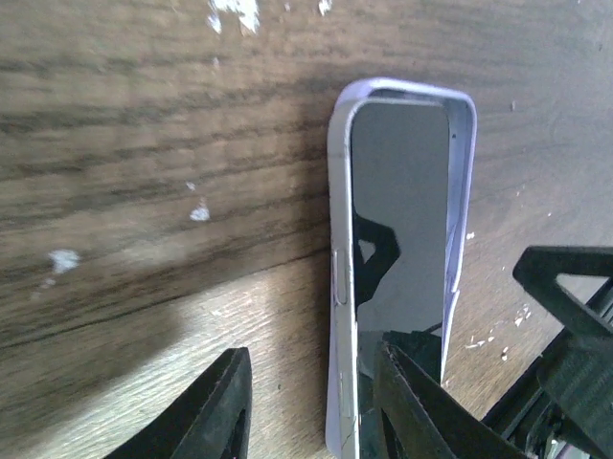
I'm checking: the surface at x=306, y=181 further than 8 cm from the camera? Yes
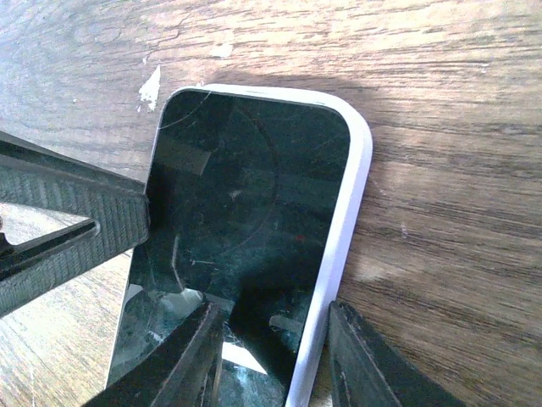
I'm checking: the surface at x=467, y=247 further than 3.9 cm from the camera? Yes
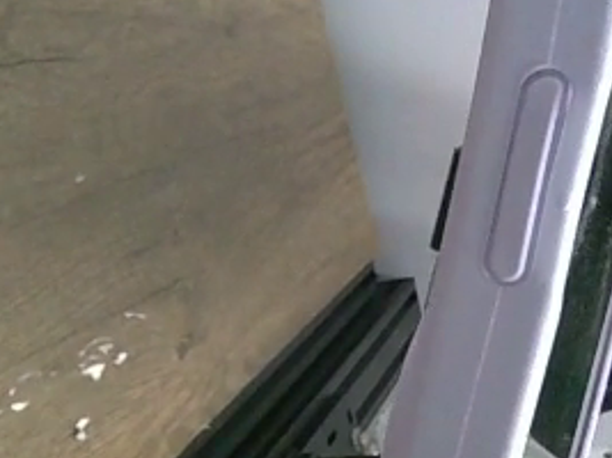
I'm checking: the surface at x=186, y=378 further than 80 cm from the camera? No
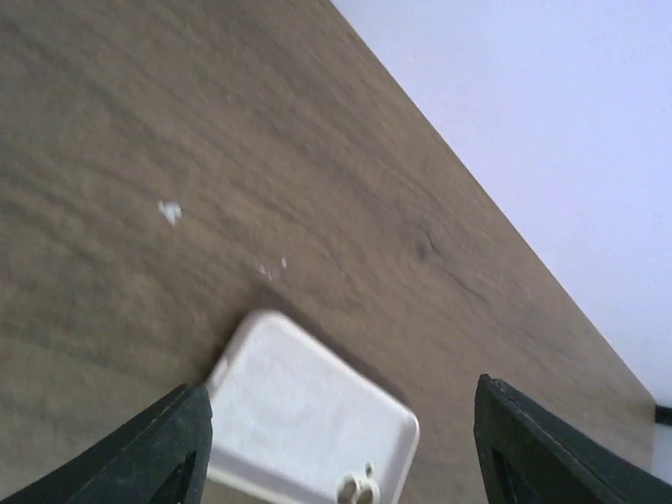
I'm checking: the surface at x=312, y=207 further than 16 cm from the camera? Yes
